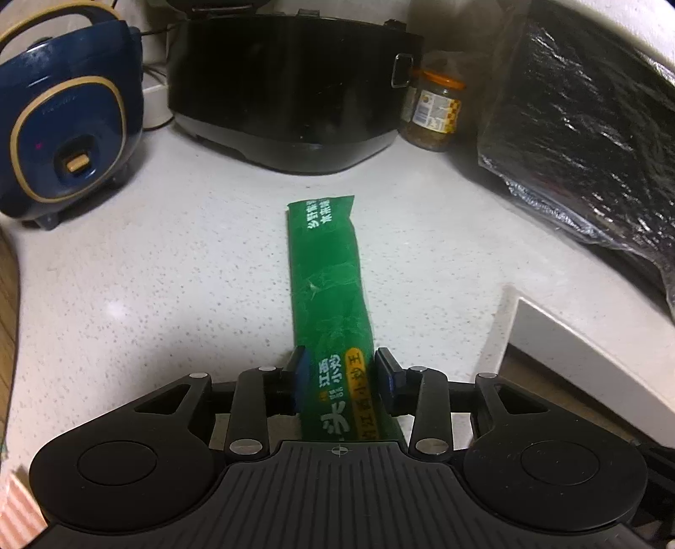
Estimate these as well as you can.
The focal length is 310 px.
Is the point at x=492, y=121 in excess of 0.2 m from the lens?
yes

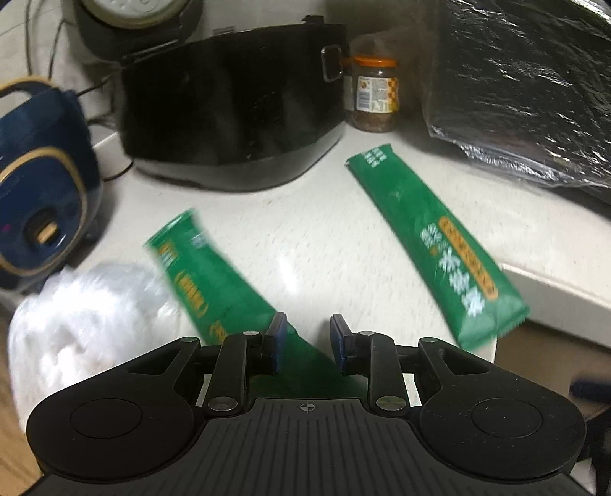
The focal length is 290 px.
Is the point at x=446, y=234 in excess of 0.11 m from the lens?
yes

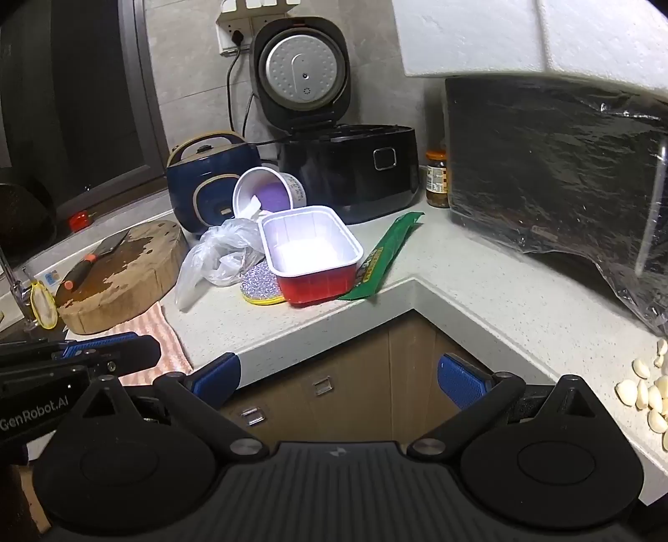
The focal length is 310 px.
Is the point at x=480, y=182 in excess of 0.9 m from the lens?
no

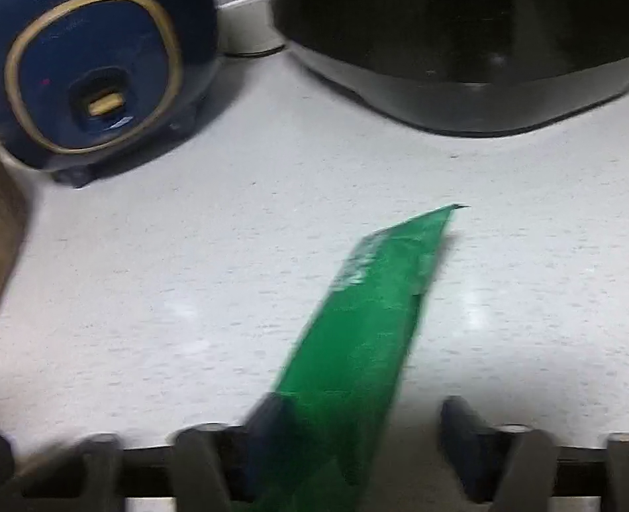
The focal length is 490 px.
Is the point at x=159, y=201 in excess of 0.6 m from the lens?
no

